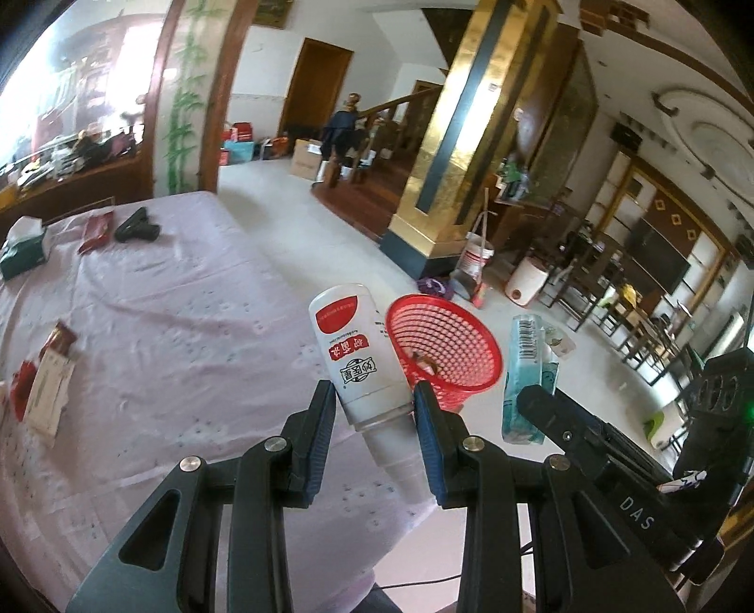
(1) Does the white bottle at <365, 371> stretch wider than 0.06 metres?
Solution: no
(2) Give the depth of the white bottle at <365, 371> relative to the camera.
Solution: Roughly 108 millimetres.
